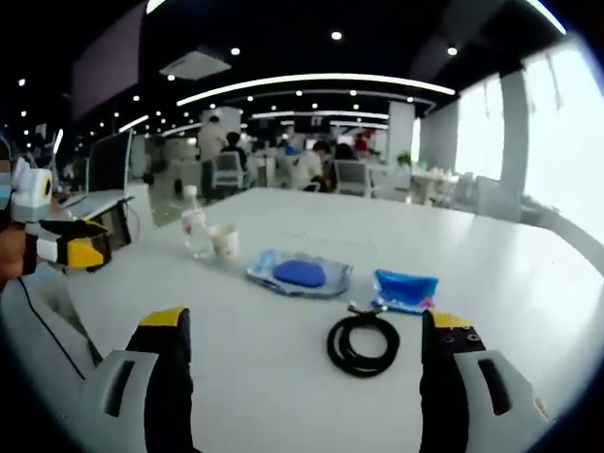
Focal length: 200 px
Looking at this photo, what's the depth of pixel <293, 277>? Roughly 40.4 centimetres.
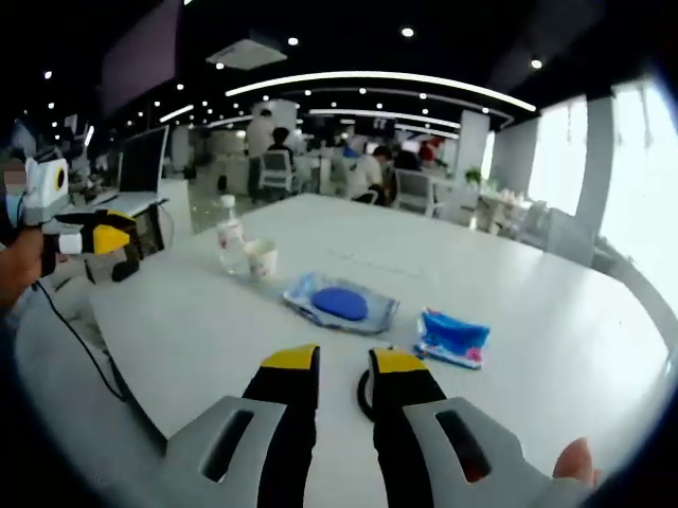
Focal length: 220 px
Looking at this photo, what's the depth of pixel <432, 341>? Roughly 33.1 centimetres.
